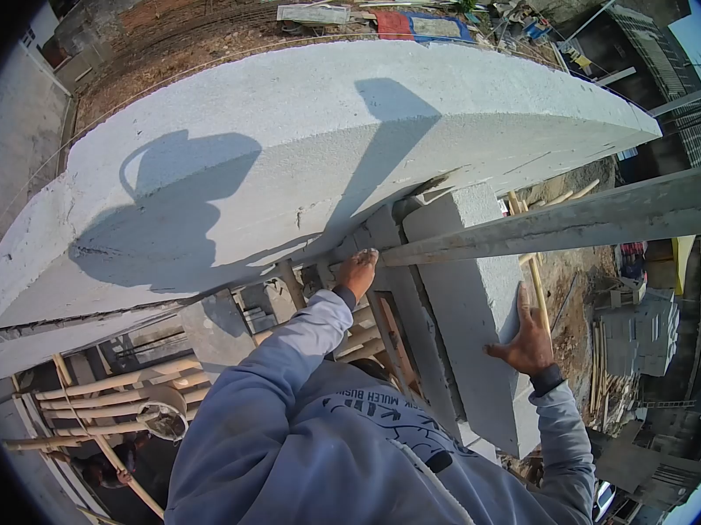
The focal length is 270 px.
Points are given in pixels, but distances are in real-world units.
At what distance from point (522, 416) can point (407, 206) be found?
1.710ft

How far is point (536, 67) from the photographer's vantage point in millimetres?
233

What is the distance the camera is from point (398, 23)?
9.292 ft

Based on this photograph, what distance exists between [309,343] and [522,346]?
12.73 inches

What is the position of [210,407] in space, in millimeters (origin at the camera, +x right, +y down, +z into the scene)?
(-148, 148, 223)

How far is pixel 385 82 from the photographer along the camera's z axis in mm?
188

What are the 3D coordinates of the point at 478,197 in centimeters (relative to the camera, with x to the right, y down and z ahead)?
(20.6, -10.7, 39.7)

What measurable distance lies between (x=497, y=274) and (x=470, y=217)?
0.345 ft

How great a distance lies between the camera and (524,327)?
0.364 metres

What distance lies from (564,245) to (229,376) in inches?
14.41

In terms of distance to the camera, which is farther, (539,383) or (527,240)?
(539,383)

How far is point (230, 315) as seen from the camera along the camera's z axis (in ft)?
3.462

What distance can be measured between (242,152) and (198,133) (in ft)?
0.137

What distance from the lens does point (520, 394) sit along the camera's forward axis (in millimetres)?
385

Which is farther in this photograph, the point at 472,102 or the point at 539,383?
the point at 539,383

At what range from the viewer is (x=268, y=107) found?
170 mm

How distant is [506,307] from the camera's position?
39.2 cm

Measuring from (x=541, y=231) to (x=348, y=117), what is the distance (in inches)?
7.25

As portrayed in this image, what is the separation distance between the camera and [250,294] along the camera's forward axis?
2.540m

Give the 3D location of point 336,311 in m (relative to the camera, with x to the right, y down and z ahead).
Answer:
(-0.022, 0.075, 0.406)
